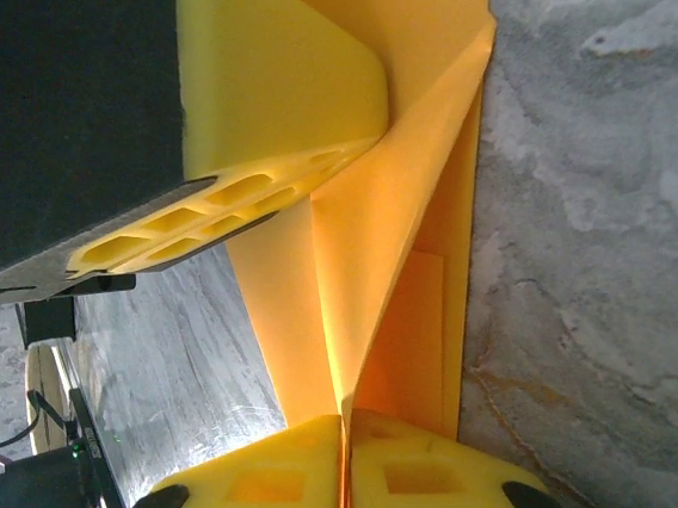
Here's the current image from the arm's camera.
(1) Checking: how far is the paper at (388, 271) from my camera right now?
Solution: 3.4 inches
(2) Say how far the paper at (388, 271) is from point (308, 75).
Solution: 1.4 inches
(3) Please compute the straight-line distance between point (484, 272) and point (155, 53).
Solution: 2.3 inches
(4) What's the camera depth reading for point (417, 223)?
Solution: 3.2 inches
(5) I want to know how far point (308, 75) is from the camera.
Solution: 2.9 inches
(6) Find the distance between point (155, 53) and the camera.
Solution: 2.5 inches
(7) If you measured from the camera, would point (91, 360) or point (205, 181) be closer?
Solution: Point (205, 181)
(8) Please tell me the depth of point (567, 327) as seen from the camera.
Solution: 2.5 inches
